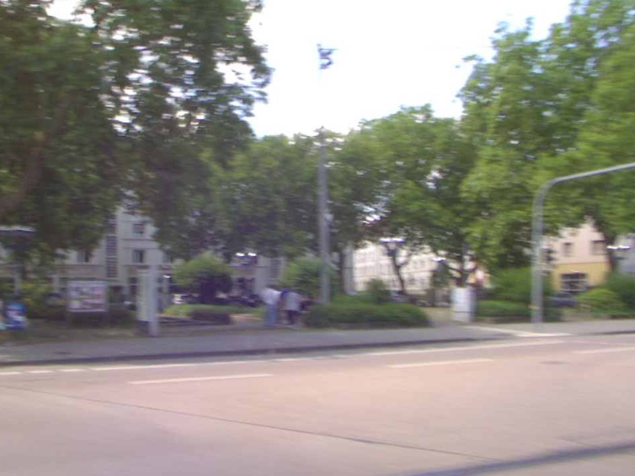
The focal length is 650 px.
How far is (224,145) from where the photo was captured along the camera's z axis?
890 inches

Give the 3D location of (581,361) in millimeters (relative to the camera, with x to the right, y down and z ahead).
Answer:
(5806, 2663, 15420)

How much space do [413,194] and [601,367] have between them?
148ft

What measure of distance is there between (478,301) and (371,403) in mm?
24981

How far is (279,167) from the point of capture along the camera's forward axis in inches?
2318

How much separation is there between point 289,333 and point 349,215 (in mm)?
46999

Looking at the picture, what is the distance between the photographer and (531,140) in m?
54.0

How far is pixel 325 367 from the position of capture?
46.9ft

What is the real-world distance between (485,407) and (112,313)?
69.0ft

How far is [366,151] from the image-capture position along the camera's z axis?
62.0m

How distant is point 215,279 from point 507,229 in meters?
28.8

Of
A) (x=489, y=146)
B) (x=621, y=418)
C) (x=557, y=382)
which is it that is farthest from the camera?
(x=489, y=146)

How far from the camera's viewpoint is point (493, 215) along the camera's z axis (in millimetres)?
59846

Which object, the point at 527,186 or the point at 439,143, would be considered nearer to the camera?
the point at 527,186

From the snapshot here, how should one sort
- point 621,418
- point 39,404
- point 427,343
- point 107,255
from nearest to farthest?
point 621,418, point 39,404, point 427,343, point 107,255

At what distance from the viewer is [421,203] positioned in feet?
193

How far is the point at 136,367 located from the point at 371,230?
65062 millimetres

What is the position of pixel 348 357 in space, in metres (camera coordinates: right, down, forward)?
(0.78, 2.97, 17.08)

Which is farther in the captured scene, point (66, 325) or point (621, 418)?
point (66, 325)

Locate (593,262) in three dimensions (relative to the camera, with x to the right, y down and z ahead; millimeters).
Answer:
(28963, 2660, 74370)

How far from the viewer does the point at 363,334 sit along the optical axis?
2348cm

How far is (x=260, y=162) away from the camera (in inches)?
2385

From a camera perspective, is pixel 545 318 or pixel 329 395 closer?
pixel 329 395
